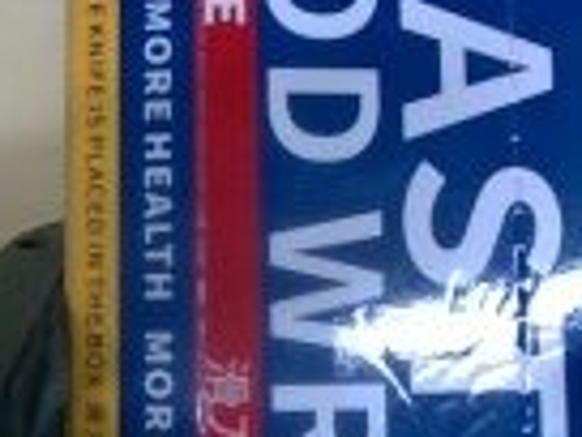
What depth does the camera see the box @ [365, 207] at? Answer in metres.
Answer: Roughly 0.083 m.
Is the point at [284, 362] at less than 0.1 m from the camera?
Answer: Yes
What's the depth to the point at [62, 280]? Answer in metres.
Answer: I'd estimate 0.084 m.
From this vantage point, how far off is the point at [280, 139]? Answer in metres.
Answer: The depth is 0.083 m.
Any idea how far the point at [177, 417] is from the box @ [365, 207]? Answer in metres.
Answer: Looks like 0.025 m.
In this picture, how far from the camera is the point at [113, 182]? Answer in metres.
Answer: Maybe 0.081 m.
